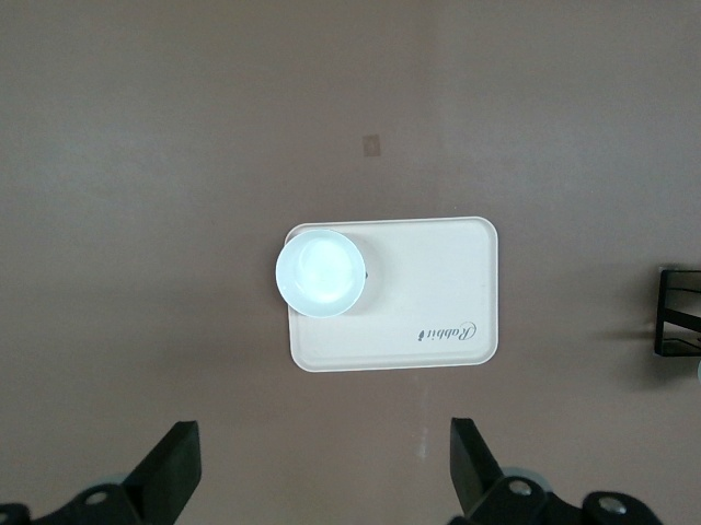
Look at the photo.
What advance is still needed to bring the fingertips level with the white bowl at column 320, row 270?
[A] 0.859 m
[B] 1.681 m
[C] 0.439 m
[D] 0.225 m
[C]
Relative to the gripper, how far over to the left or right is the white bowl?
[A] right: 0.038 m
[B] left: 0.038 m
[B]
